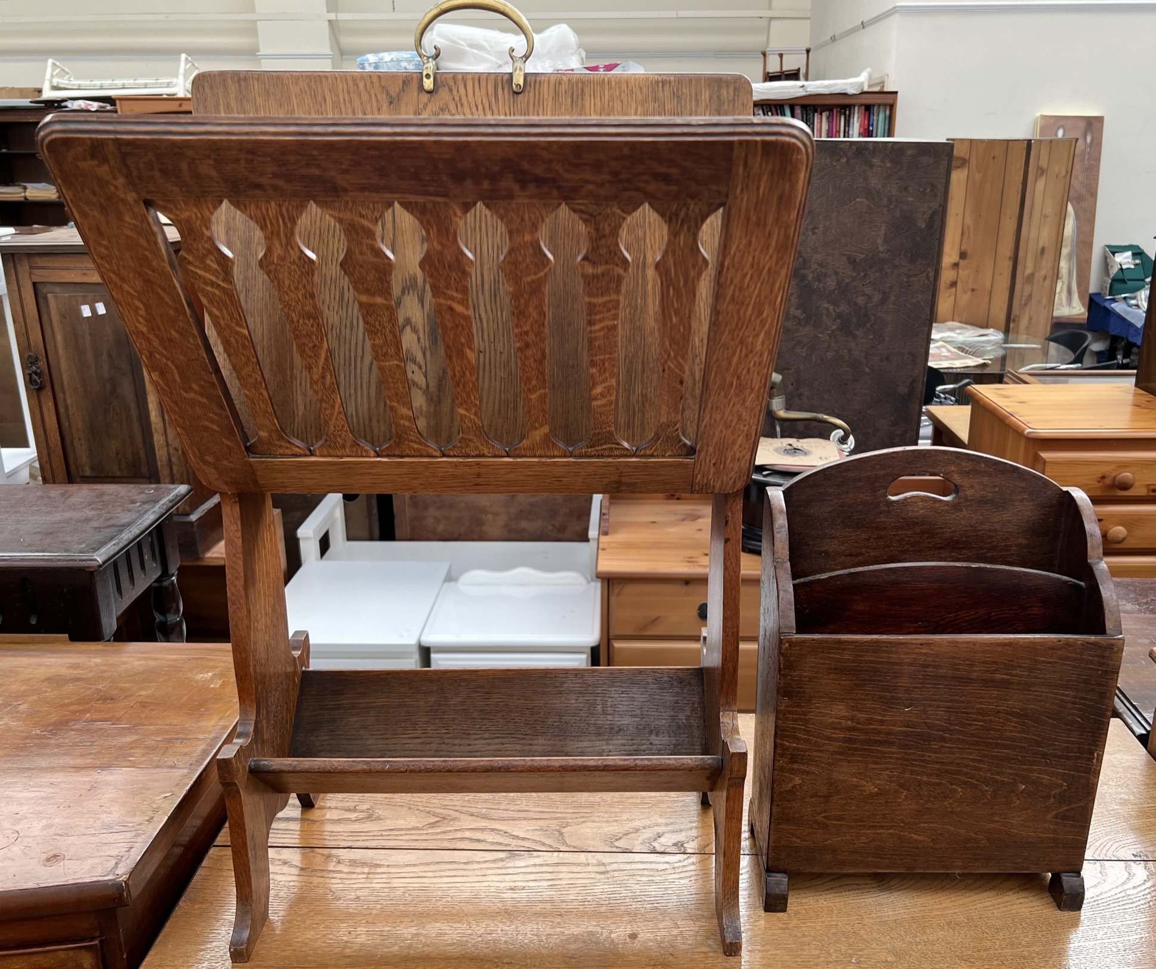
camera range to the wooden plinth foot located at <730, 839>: 1.27 m
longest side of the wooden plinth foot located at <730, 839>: 0.21 m
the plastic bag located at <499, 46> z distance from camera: 3.32 m
